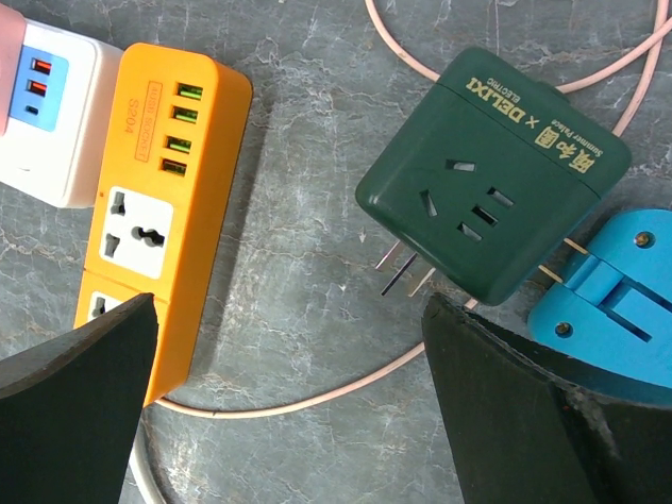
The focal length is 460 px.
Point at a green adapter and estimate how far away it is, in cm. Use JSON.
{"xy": [498, 166], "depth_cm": 12.7}
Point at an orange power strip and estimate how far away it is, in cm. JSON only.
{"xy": [182, 95], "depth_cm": 18.8}
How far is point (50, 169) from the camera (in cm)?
21.3
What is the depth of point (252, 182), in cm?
21.3
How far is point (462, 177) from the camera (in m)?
0.13
